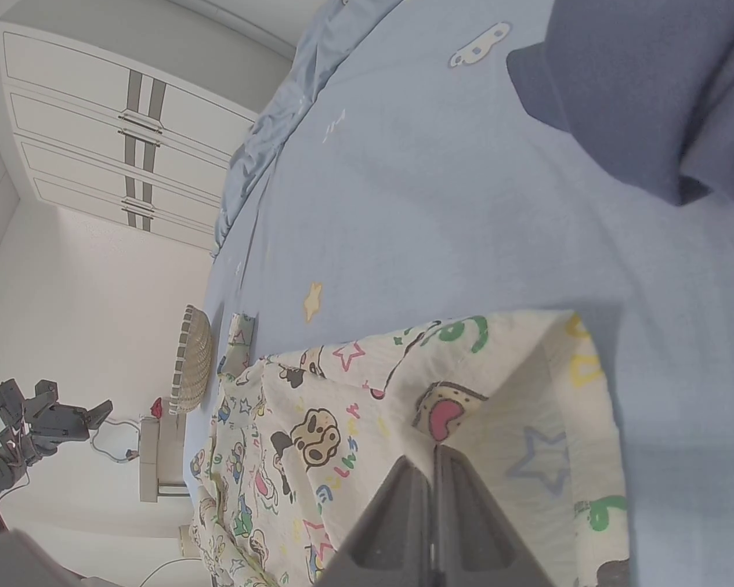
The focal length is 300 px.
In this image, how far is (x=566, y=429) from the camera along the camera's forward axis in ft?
0.243

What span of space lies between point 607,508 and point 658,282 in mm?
68

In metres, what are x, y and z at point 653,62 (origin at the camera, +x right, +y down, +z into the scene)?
(0.047, -0.041, 0.029)

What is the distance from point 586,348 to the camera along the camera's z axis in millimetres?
74

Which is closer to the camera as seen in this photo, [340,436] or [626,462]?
[626,462]

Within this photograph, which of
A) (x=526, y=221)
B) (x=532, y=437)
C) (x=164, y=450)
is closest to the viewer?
(x=532, y=437)

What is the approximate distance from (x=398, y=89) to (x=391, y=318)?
0.700 ft

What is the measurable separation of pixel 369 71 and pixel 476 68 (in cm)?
22.7

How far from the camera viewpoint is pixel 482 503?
0.060m

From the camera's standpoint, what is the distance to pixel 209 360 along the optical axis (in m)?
0.669

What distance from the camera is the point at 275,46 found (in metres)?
1.323

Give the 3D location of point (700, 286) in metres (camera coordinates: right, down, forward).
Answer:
(0.090, -0.003, 0.051)

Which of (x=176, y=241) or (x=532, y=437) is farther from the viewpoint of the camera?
(x=176, y=241)

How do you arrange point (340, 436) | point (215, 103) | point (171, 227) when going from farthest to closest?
point (171, 227) > point (215, 103) > point (340, 436)

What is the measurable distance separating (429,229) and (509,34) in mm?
144

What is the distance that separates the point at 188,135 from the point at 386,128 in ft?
5.007

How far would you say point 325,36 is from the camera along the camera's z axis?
472 millimetres

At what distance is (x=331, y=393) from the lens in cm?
17.9

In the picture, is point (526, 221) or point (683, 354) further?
point (526, 221)

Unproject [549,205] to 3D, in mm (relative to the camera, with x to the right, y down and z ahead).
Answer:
(69, -35, 99)

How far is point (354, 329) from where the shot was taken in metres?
0.193

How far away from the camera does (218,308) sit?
76.3 cm

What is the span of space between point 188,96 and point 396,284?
149.2 cm
